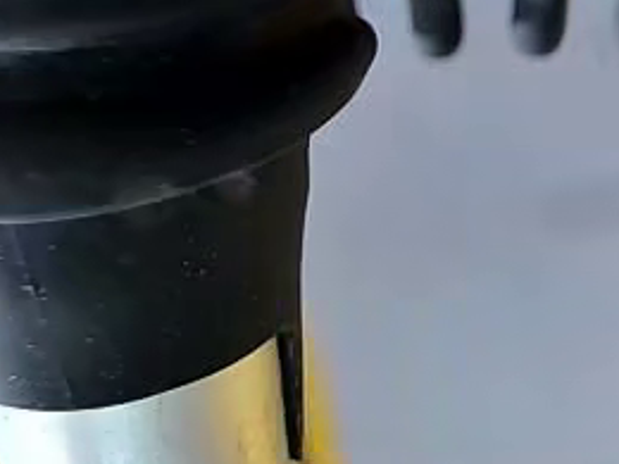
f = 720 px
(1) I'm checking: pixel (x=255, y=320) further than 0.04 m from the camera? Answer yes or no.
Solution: yes
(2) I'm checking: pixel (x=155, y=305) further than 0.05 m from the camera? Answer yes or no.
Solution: yes
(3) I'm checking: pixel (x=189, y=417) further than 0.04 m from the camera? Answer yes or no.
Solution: yes
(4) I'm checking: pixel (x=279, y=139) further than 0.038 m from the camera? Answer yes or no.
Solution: yes
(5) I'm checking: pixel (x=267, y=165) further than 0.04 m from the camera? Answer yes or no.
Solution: yes
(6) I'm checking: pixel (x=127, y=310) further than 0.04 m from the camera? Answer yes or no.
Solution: yes
